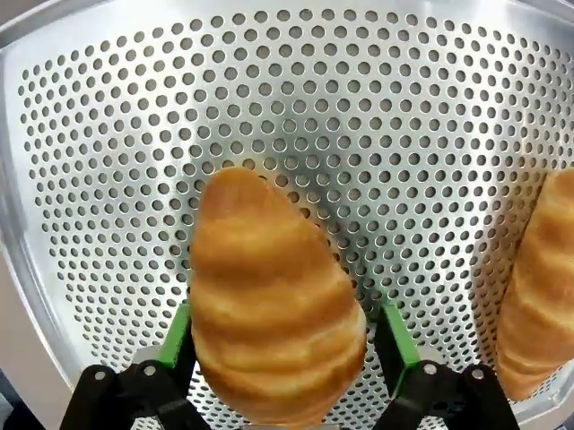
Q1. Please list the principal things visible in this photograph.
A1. Bread rolls, perforated metal tray, gripper fingers

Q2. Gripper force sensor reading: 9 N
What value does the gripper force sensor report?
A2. 9 N

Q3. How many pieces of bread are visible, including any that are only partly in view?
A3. Two pieces of bread are visible.

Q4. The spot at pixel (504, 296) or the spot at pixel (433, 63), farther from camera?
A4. spot at pixel (504, 296)

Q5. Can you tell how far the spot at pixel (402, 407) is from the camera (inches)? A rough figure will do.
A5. 3

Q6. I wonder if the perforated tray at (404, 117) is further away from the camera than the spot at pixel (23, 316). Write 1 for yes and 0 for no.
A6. 0

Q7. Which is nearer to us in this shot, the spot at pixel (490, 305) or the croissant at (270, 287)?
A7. croissant at (270, 287)

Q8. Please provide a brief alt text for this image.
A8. Gripper over baked goods on perforated metal

